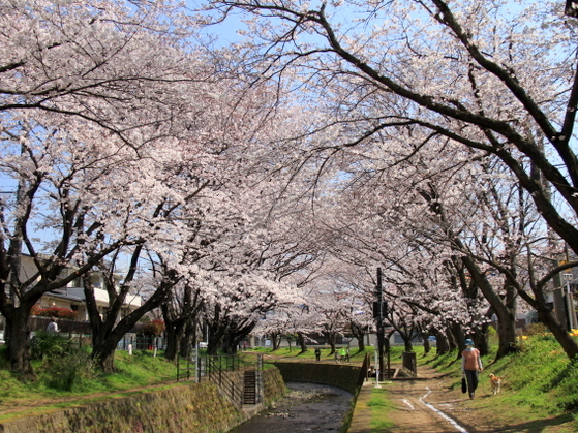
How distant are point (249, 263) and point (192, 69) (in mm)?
13678

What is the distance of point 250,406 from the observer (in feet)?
72.0

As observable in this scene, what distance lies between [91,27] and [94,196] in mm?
5588

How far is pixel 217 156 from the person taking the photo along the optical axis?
1641cm

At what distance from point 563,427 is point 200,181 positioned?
12.6m

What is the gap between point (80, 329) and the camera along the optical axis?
22.1 meters

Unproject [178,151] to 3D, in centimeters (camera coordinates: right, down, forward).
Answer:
(-285, -168, 1414)

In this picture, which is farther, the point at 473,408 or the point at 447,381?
the point at 447,381

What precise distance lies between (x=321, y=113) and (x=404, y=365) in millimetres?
14128

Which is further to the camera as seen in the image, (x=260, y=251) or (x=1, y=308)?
(x=260, y=251)

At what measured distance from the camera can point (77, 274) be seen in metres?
12.6

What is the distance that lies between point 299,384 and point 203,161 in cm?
2752

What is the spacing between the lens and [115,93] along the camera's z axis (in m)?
9.45

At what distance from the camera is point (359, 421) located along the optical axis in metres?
9.90

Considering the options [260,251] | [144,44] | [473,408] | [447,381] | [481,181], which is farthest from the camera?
[260,251]

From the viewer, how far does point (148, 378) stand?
696 inches

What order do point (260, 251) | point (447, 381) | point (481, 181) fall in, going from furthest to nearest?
1. point (260, 251)
2. point (447, 381)
3. point (481, 181)

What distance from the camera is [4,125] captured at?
40.7 ft

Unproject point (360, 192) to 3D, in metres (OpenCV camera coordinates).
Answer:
(1.52, -0.51, 11.70)

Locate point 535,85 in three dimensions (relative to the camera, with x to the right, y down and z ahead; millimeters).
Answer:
(4542, -2424, 10099)

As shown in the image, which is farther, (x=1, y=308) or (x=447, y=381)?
(x=447, y=381)

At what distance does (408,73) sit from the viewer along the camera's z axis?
10.4m

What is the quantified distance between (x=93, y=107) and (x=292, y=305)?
75.2 ft
